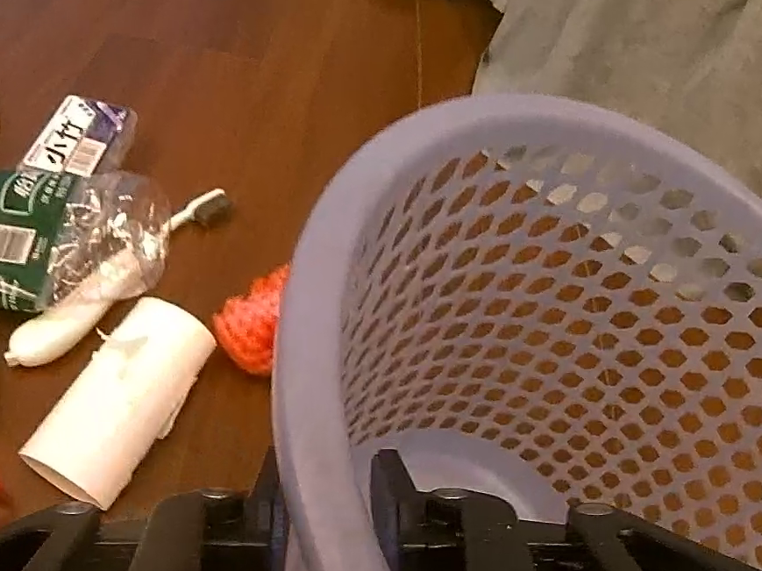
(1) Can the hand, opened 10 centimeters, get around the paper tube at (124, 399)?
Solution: Yes.
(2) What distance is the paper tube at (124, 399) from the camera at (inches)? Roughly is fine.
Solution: 11 inches, roughly.
